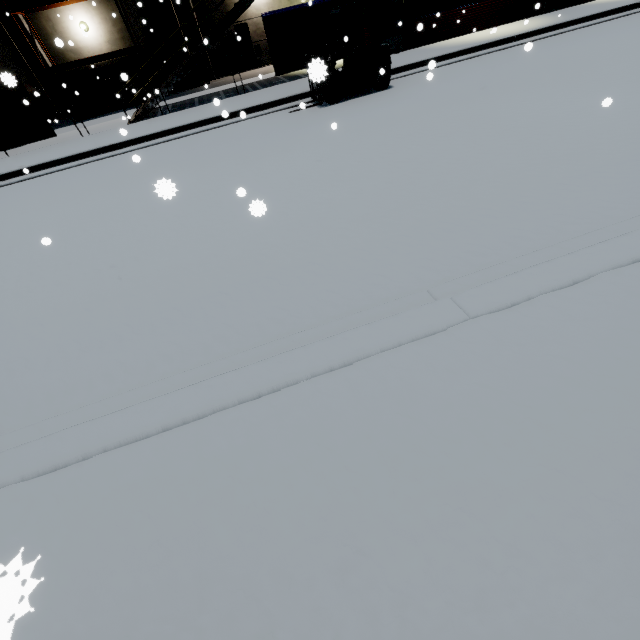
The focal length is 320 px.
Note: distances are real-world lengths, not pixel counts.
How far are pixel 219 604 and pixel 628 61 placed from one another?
44.6 ft

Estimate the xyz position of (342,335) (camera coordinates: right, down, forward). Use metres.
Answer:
(0.21, 0.14, 2.96)

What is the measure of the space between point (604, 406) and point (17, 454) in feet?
14.7

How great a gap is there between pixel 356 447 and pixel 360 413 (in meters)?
0.26

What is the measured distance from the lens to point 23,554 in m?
2.12

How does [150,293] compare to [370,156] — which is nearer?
[150,293]

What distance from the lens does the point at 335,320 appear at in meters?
3.40

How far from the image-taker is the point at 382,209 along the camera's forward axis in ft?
16.7

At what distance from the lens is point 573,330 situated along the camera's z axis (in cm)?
261

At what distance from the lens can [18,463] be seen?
102 inches

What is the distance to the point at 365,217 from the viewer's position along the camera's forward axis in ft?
16.3

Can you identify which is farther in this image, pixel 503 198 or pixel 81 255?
pixel 81 255

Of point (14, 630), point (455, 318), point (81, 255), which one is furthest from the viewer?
point (81, 255)

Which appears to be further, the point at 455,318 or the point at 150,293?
the point at 150,293

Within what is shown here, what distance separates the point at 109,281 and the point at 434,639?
5.53 m

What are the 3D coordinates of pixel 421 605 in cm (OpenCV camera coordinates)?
(52, 146, 163)

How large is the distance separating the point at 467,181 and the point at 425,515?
511cm

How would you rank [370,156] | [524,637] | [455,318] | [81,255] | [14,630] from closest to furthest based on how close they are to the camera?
1. [524,637]
2. [14,630]
3. [455,318]
4. [81,255]
5. [370,156]

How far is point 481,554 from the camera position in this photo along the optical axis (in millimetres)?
1733

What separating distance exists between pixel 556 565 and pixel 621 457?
31.6 inches

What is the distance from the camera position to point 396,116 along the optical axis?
330 inches

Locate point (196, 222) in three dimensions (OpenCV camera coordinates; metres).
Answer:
(-2.28, -1.80, 5.91)

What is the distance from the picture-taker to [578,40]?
35.8 feet
